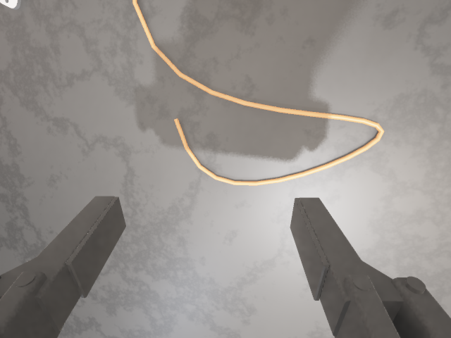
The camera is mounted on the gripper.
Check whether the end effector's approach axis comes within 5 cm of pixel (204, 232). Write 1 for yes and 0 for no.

0

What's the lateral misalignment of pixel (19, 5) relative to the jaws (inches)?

Left: 6.7 in

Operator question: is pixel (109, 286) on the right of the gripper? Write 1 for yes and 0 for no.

0

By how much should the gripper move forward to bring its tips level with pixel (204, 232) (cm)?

7.0 cm

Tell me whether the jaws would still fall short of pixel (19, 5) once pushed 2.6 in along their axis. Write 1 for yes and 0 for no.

1

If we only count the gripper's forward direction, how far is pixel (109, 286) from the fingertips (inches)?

2.8 in

